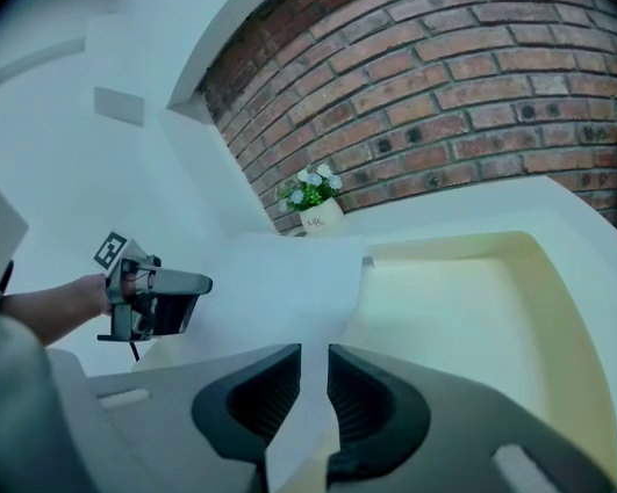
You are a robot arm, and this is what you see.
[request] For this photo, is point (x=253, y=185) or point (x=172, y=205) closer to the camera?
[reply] point (x=172, y=205)
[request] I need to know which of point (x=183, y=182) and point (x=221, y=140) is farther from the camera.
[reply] point (x=221, y=140)
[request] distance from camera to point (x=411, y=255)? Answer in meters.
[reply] 0.210
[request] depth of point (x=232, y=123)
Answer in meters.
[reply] 0.555
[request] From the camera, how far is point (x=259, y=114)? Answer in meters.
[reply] 0.492
